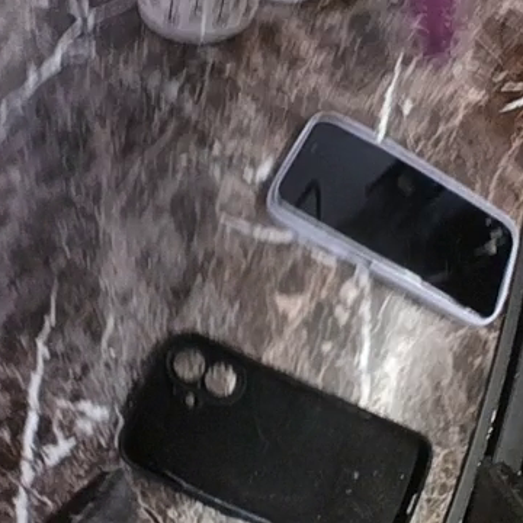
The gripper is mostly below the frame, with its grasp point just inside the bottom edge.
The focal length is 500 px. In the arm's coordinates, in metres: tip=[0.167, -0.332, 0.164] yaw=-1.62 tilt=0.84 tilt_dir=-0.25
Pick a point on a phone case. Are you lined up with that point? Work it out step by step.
Phone case: pixel (286, 458)
Where the gripper would land if lowered straight down: (237, 461)
Offset right in the image ≈ 0.025 m
Offset up in the image ≈ 0.002 m
Image right, in the arm's axes = (cos(yaw), sin(yaw)) = (cos(-1.62), sin(-1.62)) = (-0.049, -0.999)
Image up, in the arm's axes = (-sin(yaw), cos(yaw)) = (0.999, -0.049)
Move = offset right × image right + offset up × image up = 0.025 × (-0.049, -0.999) + 0.002 × (0.999, -0.049) = (0.001, -0.025) m
Goal = tip + move = (0.167, -0.332) + (0.001, -0.025) = (0.168, -0.357) m
Distance to move = √(0.001² + (-0.025)²) = 0.025 m
Lined up (within 0.02 m)? 0.025 ≥ 0.02, so no
